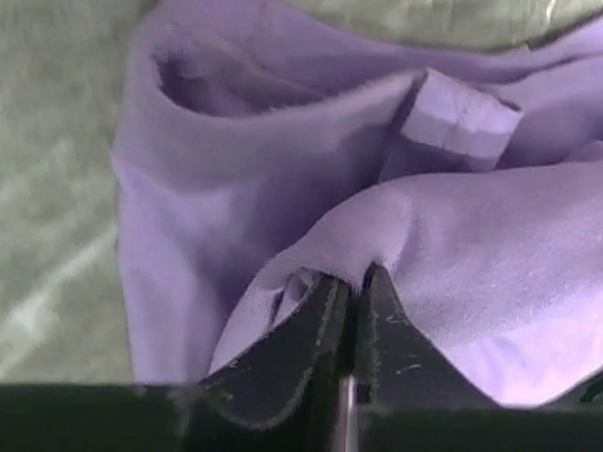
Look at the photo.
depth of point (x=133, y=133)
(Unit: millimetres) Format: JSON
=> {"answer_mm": 157}
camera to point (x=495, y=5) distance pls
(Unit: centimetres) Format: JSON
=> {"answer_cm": 18.7}
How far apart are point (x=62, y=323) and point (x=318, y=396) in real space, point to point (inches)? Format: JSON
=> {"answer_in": 5.3}
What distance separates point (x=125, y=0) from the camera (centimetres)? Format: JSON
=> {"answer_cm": 14.0}
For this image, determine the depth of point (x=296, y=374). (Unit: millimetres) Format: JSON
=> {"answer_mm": 85}
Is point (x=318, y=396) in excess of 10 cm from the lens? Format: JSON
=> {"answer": false}
